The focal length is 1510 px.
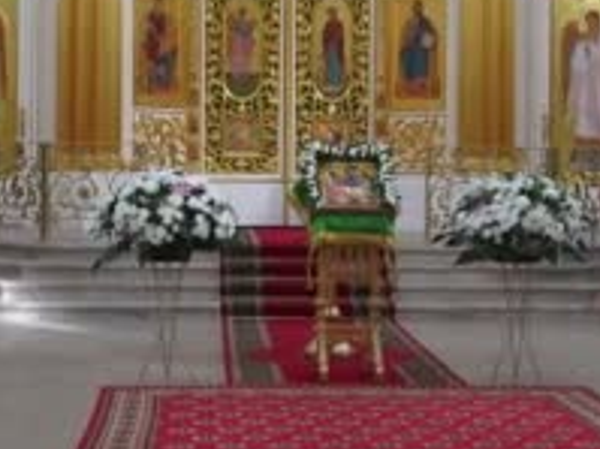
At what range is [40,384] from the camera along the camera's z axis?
9.41 metres

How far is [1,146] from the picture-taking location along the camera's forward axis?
59.4 ft

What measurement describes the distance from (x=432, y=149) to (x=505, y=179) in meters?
6.81

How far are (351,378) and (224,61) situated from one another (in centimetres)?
927

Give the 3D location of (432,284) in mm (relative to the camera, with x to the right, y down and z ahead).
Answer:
(1205, 546, 13720)

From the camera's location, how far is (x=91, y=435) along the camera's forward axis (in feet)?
25.2

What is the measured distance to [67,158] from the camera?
1768cm

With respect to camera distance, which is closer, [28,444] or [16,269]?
[28,444]

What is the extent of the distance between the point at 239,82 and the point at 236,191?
1342mm

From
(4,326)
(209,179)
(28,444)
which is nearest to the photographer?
(28,444)

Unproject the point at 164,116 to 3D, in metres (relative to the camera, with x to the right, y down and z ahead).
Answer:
(-1.64, -1.31, 18.22)

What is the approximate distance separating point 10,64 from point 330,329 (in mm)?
9346

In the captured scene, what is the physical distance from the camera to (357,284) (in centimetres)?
1022

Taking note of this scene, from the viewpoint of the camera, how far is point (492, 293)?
13.6 meters

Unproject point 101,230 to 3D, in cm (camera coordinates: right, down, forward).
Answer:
(-131, 4, 1000)

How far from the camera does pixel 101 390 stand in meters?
9.19

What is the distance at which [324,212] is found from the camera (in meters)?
9.79

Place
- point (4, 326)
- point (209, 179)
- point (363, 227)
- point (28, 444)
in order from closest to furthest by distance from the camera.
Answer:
point (28, 444)
point (363, 227)
point (4, 326)
point (209, 179)

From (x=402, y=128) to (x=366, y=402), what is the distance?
9.89 meters

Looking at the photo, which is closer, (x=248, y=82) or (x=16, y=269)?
(x=16, y=269)

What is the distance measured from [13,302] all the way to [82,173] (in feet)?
14.2

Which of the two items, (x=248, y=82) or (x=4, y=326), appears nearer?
(x=4, y=326)

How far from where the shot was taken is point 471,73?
17.7 m
